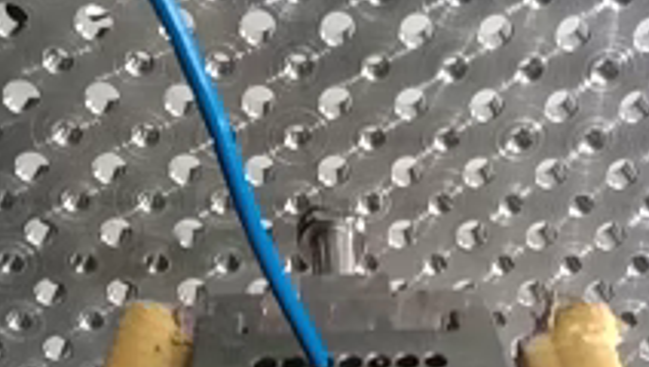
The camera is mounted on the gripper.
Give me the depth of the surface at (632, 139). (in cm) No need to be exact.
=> 25
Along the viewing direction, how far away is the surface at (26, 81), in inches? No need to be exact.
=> 9
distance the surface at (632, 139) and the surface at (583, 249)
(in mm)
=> 36
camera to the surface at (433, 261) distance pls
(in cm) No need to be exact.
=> 27
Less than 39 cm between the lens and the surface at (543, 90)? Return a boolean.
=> true
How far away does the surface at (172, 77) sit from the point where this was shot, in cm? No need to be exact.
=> 24
